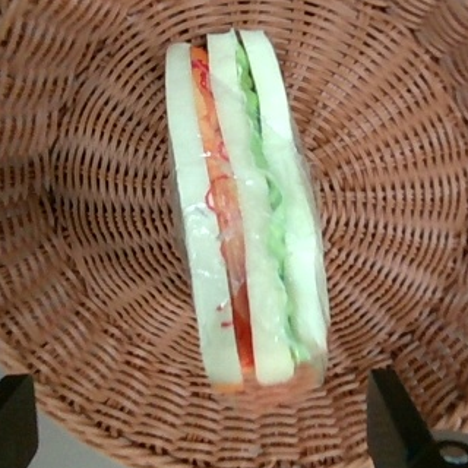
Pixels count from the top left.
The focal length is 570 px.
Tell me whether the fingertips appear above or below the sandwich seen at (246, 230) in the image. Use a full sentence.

In the image, the fingertips are below the sandwich seen at (246, 230).

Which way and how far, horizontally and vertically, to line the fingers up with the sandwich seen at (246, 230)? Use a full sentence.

In the wrist camera view, aligning the jaws with the sandwich seen at (246, 230) takes a move of 0.1 cm to the right and 3.3 cm up.

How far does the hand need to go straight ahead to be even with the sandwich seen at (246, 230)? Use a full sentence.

To be level with the sandwich seen at (246, 230), the gripper must still advance 4.3 cm.

